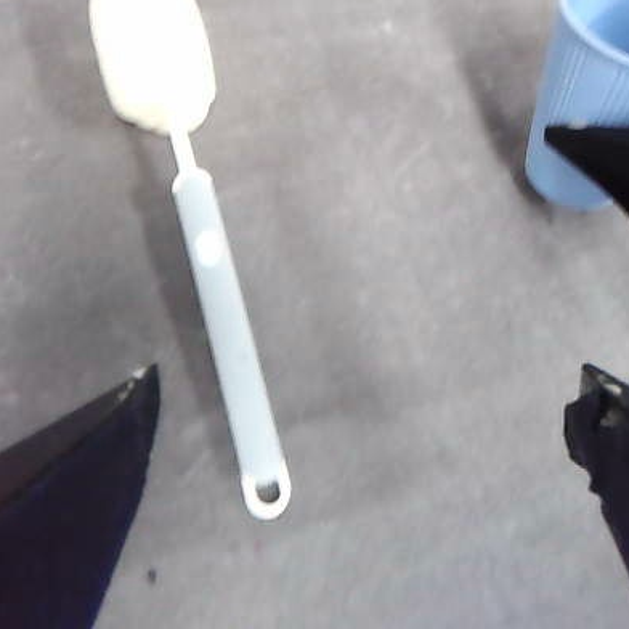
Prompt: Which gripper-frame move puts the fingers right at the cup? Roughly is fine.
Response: 5 inches to the right, 1 inch up and 9 inches forward from the fingertips.

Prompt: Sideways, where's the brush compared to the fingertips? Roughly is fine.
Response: Probably 3 inches to the left.

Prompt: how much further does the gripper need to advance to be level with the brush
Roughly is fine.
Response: 9 inches in the pointing direction.

